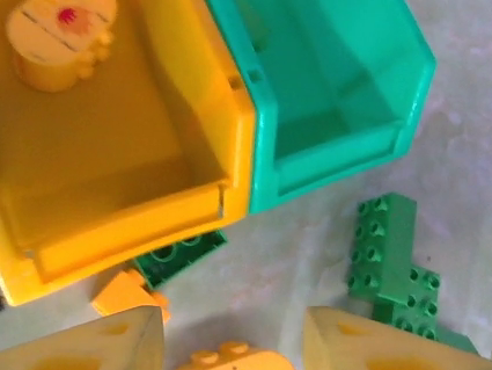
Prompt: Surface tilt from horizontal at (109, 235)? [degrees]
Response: 47 deg

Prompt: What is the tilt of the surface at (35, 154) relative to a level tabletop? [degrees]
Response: 1 deg

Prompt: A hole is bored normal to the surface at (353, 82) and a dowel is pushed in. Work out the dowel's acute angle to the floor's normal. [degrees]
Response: 88 deg

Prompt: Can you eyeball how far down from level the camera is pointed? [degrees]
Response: 64 deg

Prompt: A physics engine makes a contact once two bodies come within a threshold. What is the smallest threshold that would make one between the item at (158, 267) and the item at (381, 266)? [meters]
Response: 0.09 m

